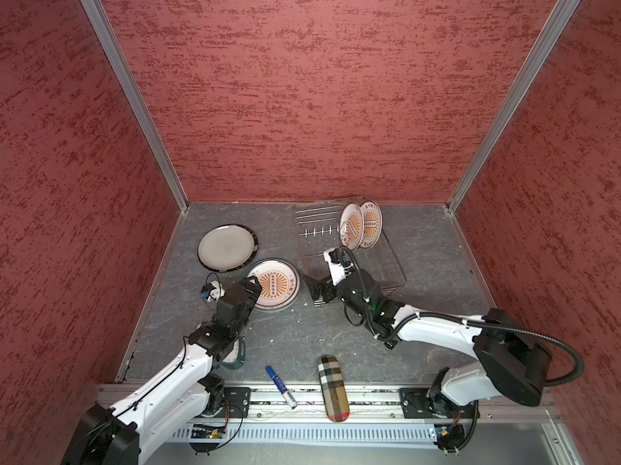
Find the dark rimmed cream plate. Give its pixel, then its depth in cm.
(224, 248), 105.6 cm
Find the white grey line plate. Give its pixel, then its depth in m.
(229, 247), 1.057 m
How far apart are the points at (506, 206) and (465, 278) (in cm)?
28.2
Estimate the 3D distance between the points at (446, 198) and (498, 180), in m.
0.279
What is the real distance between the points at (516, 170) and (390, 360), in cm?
73.0
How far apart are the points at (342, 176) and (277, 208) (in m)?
0.311
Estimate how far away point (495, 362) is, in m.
0.440
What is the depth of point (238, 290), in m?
0.678
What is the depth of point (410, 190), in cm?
122.9
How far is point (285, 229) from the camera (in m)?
1.159
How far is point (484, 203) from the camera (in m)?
1.069
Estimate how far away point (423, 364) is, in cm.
83.1
